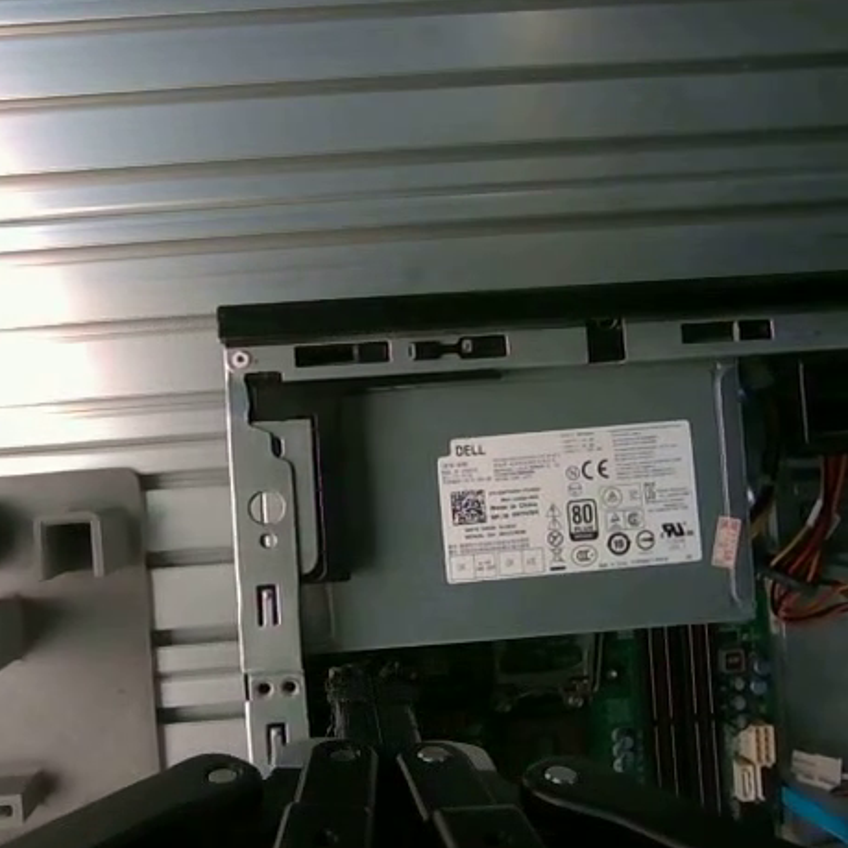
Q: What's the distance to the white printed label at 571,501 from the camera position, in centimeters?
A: 21.7 cm.
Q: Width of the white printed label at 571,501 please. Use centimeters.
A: 4.2 cm.
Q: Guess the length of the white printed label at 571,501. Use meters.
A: 0.076 m.
